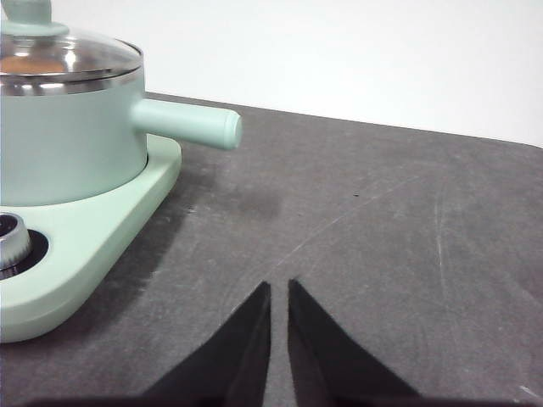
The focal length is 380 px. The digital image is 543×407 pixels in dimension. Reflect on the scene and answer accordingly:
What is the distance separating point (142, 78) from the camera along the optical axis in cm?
31.2

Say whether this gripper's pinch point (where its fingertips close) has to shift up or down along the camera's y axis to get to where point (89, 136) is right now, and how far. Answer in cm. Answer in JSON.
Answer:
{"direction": "up", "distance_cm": 7.6}

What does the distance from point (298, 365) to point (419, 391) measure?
18.4 cm

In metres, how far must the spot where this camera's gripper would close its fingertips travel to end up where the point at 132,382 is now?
0.160

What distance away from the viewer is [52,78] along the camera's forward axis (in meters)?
0.244

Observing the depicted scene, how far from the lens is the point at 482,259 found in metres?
0.378

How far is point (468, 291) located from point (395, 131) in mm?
421

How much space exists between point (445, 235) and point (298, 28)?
44.4cm

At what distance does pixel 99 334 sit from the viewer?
0.256 meters

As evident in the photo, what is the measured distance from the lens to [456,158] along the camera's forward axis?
0.611 meters

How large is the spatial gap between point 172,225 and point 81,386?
16.9 cm

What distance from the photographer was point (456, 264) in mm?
368

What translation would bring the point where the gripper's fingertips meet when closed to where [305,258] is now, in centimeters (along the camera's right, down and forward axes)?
(2.4, 2.2, 22.8)

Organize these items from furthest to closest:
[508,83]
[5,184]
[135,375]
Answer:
[508,83] > [5,184] > [135,375]

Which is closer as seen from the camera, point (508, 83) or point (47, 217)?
point (47, 217)

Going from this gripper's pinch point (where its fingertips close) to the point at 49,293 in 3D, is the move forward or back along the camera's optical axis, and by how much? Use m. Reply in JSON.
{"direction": "forward", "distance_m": 0.090}

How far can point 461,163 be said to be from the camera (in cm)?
59.9

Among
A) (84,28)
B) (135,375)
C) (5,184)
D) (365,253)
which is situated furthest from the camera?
(84,28)

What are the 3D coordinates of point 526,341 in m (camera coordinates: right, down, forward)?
(0.190, 0.107, 0.293)

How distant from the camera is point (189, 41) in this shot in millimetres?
695

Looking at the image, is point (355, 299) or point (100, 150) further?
point (355, 299)

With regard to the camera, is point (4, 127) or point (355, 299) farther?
point (355, 299)

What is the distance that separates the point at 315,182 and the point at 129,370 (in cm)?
31.2

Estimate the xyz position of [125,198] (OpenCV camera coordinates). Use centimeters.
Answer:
(-11.9, -0.3, 30.0)

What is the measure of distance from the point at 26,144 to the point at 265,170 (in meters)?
0.286

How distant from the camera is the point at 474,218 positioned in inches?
17.68

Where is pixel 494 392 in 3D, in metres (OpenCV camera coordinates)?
(0.142, 0.125, 0.252)
